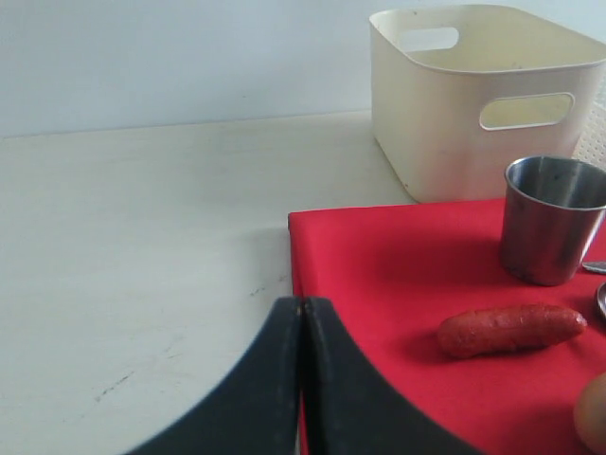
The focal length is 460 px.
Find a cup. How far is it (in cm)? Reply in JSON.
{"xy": [556, 194], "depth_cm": 38.3}
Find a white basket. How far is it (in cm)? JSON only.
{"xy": [490, 100], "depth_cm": 41.3}
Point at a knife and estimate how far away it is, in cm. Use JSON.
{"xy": [598, 265], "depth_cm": 38.6}
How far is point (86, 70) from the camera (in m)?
0.623
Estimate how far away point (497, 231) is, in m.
0.430
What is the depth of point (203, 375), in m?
0.326
